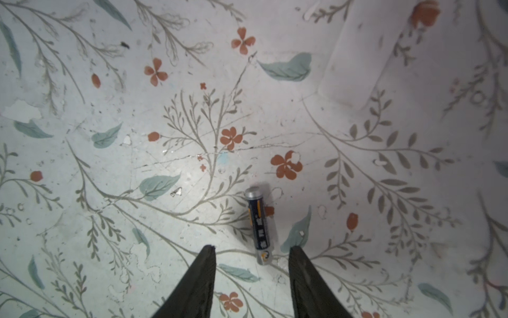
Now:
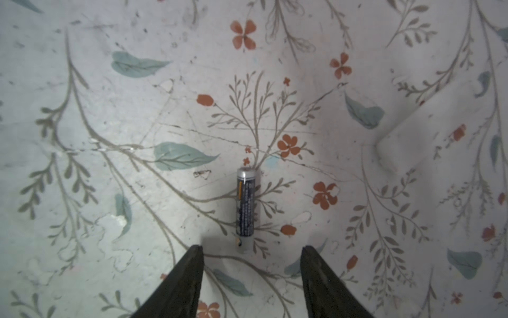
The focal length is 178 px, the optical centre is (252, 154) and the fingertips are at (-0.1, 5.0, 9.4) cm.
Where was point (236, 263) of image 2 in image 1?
[234, 254]
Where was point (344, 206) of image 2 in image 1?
[312, 167]
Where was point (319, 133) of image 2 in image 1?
[252, 112]
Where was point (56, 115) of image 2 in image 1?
[83, 192]
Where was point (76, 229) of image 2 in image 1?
[122, 260]
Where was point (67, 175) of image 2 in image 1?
[103, 226]
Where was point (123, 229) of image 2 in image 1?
[146, 251]
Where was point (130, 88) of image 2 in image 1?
[109, 154]
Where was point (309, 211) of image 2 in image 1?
[277, 186]
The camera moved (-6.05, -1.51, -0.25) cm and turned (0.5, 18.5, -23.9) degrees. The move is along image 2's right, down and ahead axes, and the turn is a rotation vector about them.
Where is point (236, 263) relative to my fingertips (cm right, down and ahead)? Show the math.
Same point in image 1: (234, 254)
Lens distortion: small
Corrected for the turn = (234, 254) rotated by (-0.5, -18.5, 23.9) degrees = (126, 239)
Parallax in x = 126 - 236 = -110 px
Pixels from centre = 126 - 252 = -126 px
Depth = (focal length × move right - pixels from centre × move ahead) / parallax = (178 × (-6.05) - (-126) × (-0.25)) / (-110) = (-1076.9 - 31.5) / (-110) = -1108.4 / (-110) = 10.1 cm
Right of the camera ≈ -0.9 cm
Down from the camera ≈ 5.8 cm
From the fingertips = (right, down, depth) - fingertips = (-0.9, 5.8, 10.1) - (-0.1, 5.0, 9.4) = (-0.8, 0.8, 0.7) cm
If I closed now, would that point be between the fingertips? yes
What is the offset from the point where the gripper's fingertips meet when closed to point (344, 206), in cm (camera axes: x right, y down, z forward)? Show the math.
Same point in image 1: (312, 167)
Lens distortion: small
Corrected for the turn = (312, 167) rotated by (-0.5, -18.5, 23.9) degrees = (244, 178)
Parallax in x = 244 - 344 = -100 px
Pixels from centre = 244 - 252 = -8 px
Depth = (focal length × move right - pixels from centre × move ahead) / parallax = (178 × (-6.05) - (-8) × (-0.25)) / (-100) = (-1076.9 - 2) / (-100) = -1078.9 / (-100) = 10.8 cm
Right of the camera ≈ 5.6 cm
Down from the camera ≈ 2.9 cm
From the fingertips = (right, down, depth) - fingertips = (5.6, 2.9, 10.8) - (-0.1, 5.0, 9.4) = (5.7, -2.1, 1.4) cm
If I closed now, would that point be between the fingertips? no
